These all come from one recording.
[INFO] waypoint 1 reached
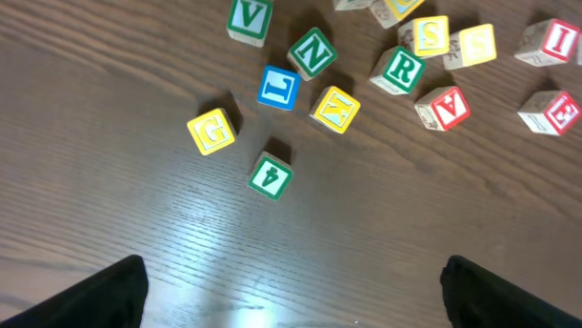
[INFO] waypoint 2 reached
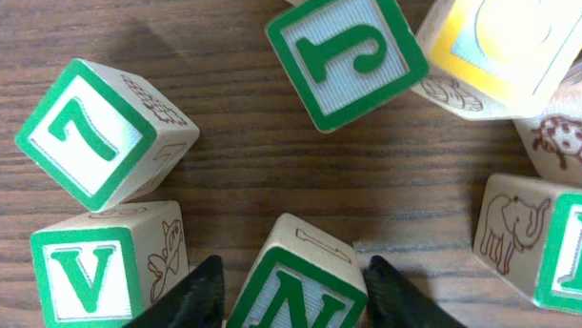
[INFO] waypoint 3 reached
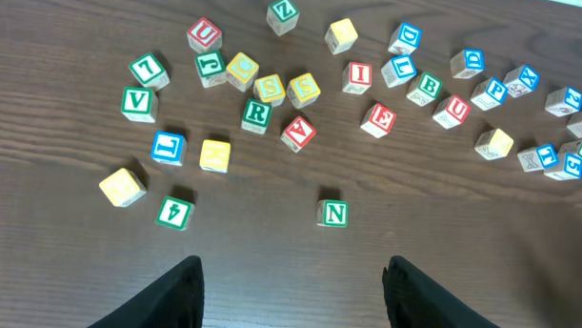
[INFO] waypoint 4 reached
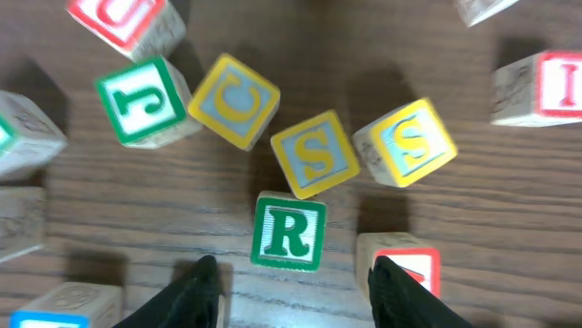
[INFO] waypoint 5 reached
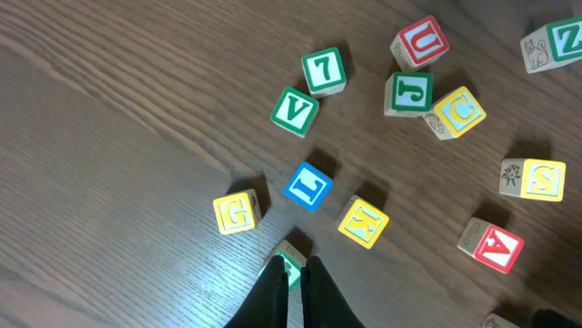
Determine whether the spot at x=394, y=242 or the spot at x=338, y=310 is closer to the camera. The spot at x=338, y=310.
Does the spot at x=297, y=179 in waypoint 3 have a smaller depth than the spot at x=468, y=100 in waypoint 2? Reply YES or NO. NO.
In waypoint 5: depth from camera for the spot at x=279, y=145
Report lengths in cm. 27.9 cm.
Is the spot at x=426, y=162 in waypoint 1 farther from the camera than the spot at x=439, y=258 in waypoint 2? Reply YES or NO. YES.
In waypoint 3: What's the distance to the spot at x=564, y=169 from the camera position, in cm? 43.3 cm.
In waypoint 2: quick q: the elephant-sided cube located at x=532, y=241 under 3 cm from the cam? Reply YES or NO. NO.
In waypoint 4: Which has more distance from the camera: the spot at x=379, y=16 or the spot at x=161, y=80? The spot at x=379, y=16.
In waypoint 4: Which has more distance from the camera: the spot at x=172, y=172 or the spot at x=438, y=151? The spot at x=172, y=172.
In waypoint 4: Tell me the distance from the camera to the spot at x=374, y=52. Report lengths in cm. 16.4 cm.
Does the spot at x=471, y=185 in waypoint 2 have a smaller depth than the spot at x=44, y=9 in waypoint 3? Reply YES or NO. YES.
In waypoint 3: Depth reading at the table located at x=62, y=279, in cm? 32.5 cm.
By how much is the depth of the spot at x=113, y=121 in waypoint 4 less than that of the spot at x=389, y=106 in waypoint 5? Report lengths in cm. 12.0 cm.
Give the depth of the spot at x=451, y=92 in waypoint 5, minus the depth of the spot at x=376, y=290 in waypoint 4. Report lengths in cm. 15.3 cm.
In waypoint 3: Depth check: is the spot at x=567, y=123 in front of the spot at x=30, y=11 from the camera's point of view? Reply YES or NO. NO.
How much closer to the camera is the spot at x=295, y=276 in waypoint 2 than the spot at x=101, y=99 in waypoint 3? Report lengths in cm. 28.3 cm.
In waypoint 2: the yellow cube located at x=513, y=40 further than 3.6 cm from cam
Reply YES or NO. YES.
